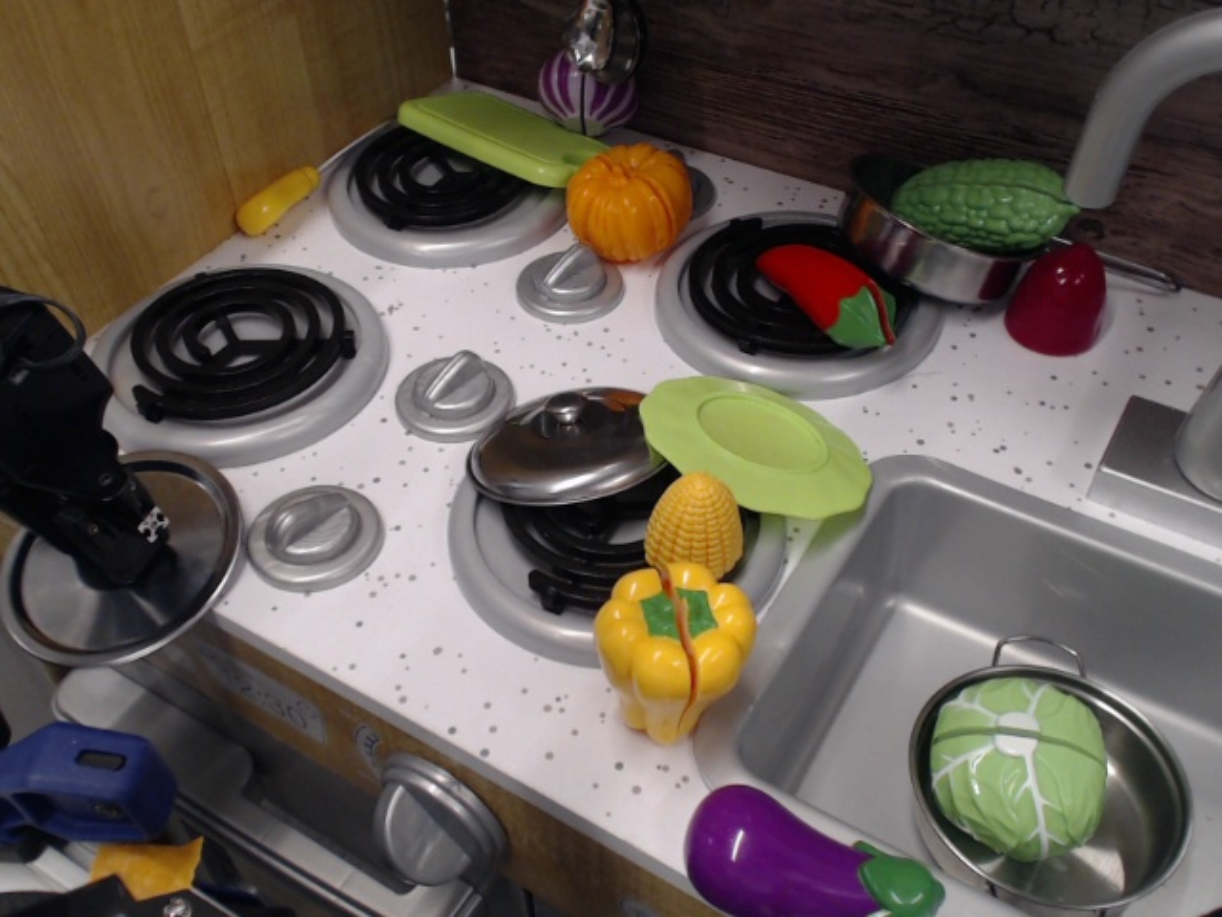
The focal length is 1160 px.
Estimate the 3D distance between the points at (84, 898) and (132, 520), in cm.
16.7
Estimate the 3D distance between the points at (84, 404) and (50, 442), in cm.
1.8
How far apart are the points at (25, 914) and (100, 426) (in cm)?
19.1
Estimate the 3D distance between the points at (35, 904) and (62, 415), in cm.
19.1
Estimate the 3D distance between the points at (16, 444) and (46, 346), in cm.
3.4
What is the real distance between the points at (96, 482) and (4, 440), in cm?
3.1
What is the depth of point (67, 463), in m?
0.40
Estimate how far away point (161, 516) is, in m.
0.41
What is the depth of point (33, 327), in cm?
38.4
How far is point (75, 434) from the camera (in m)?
0.41
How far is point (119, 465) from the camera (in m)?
0.40
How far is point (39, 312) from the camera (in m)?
0.39
